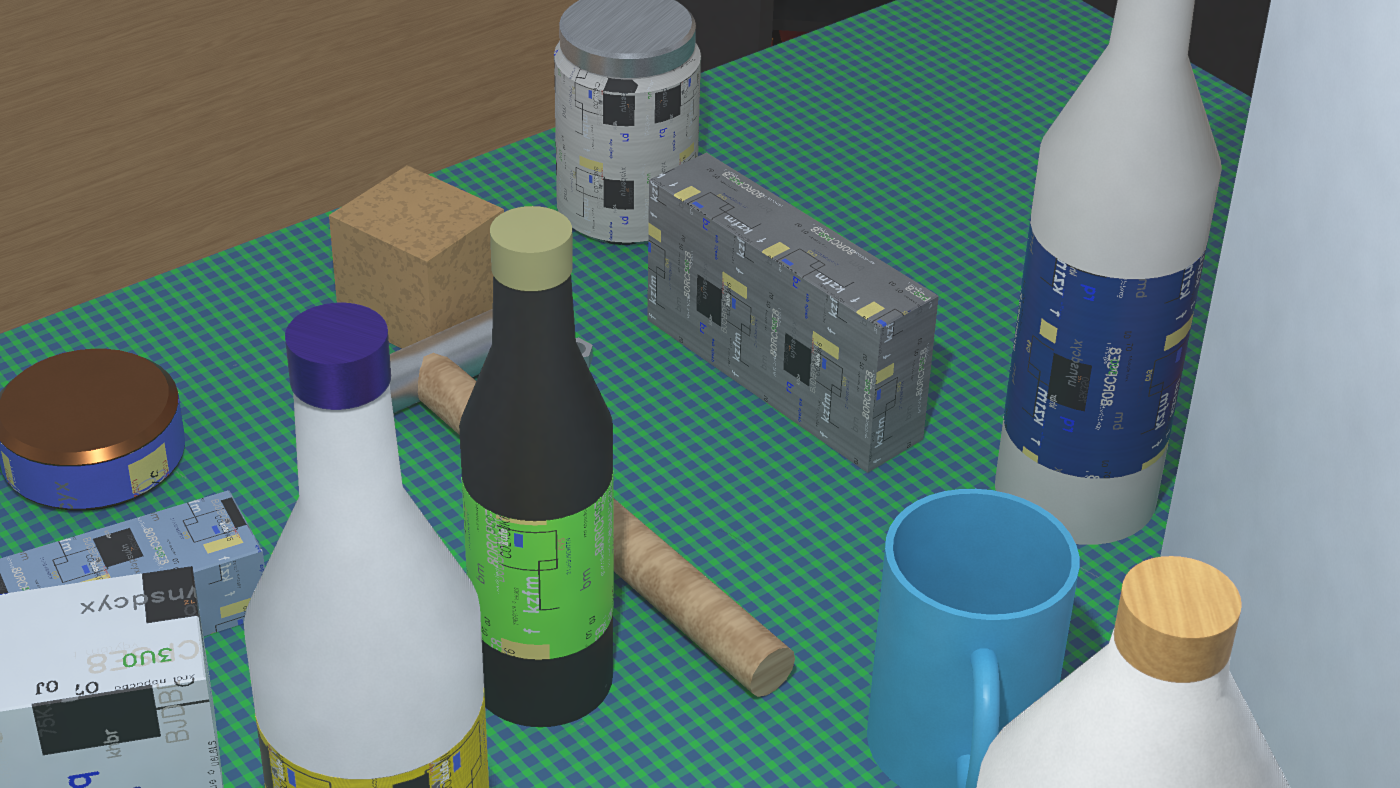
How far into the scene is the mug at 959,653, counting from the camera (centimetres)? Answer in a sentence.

The distance between the lens and the mug at 959,653 is 89.0 cm.

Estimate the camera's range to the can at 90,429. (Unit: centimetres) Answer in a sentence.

The distance between the camera and the can at 90,429 comes out to 106.0 cm.

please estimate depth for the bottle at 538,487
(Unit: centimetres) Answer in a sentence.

The camera depth at the bottle at 538,487 is 88.8 cm.

